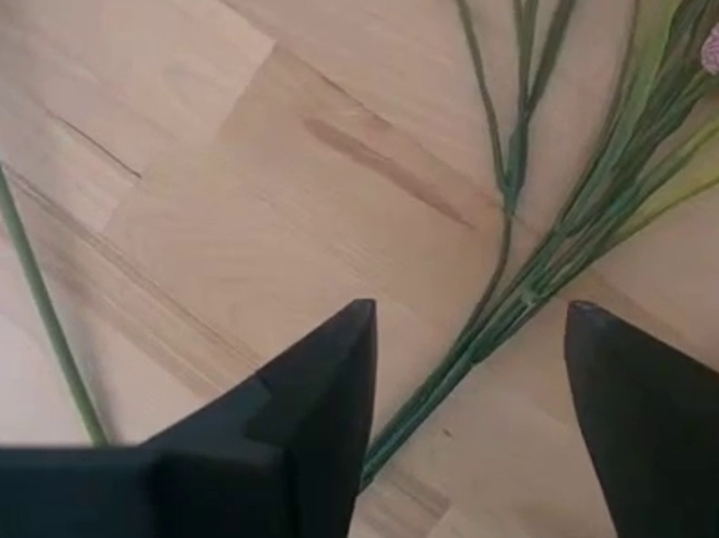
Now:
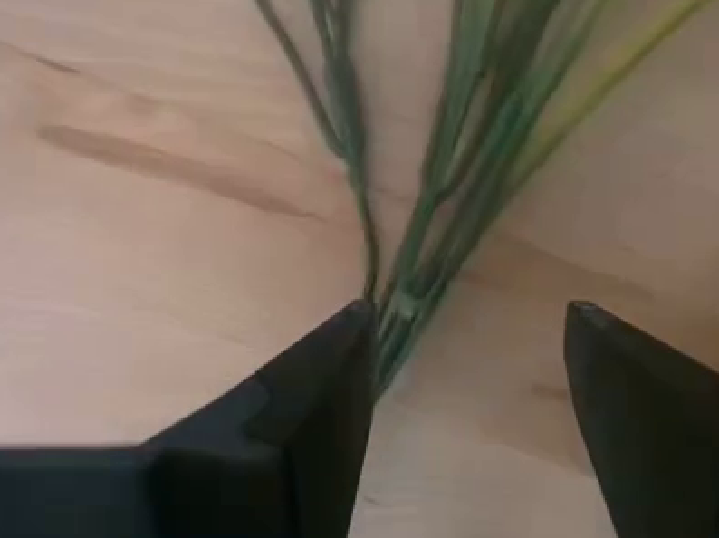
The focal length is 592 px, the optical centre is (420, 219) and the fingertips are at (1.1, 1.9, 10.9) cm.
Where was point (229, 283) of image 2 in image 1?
[398, 254]
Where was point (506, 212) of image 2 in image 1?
[605, 256]
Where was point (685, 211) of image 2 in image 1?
[718, 287]
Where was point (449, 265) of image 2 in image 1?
[560, 280]
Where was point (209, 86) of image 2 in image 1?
[429, 123]
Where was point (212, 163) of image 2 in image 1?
[414, 173]
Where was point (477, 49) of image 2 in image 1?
[618, 151]
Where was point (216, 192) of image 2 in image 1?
[410, 192]
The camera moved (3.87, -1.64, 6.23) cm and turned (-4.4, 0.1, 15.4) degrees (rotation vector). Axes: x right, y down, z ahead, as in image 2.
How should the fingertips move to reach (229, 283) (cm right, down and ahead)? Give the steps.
Match in image 1: (398, 254)
Lens distortion: small
Corrected for the turn = (398, 254) rotated by (4.4, -0.1, -15.4) degrees = (401, 214)
Parallax in x = 401 − 229 = 172 px
Pixels from centre = 401 − 420 = -19 px
Depth = (focal length × move right − pixels from centre × move ahead) ÷ parallax = (592 × 3.87 − (-19) × 6.23) ÷ 172 = (2291.04 − (-118.37)) ÷ 172 = 2409.41 ÷ 172 = 14.0 cm
Right of the camera = (x − centre x) × depth ÷ focal length = (229 − 420) × 14.0 ÷ 592 = -4.5 cm
Down from the camera = (y − centre y) × depth ÷ focal length = (283 − 219) × 14.0 ÷ 592 = 1.5 cm
From the fingertips = (right, down, depth) − fingertips = (-4.5, 1.5, 14.0) − (1.1, 1.9, 10.9) = (-5.6, -0.4, 3.1) cm
If I closed now, would that point be between the fingertips? no
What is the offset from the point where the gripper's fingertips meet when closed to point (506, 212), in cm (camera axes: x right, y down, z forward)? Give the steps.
Match in image 1: (605, 256)
Lens distortion: small
Corrected for the turn = (605, 256) rotated by (4.4, -0.1, -15.4) degrees = (601, 161)
Parallax in x = 601 − 506 = 95 px
Pixels from centre = 601 − 420 = 181 px
Depth = (focal length × move right − pixels from centre × move ahead) ÷ parallax = (592 × 3.87 − 181 × 6.23) ÷ 95 = (2291.04 − 1127.63) ÷ 95 = 1163.41 ÷ 95 = 12.2 cm
Right of the camera = (x − centre x) × depth ÷ focal length = (506 − 420) × 12.2 ÷ 592 = 1.8 cm
Down from the camera = (y − centre y) × depth ÷ focal length = (212 − 219) × 12.2 ÷ 592 = -0.1 cm
From the fingertips = (right, down, depth) − fingertips = (1.8, -0.1, 12.2) − (1.1, 1.9, 10.9) = (0.7, -2.0, 1.3) cm
If I closed now, would that point be between the fingertips? no
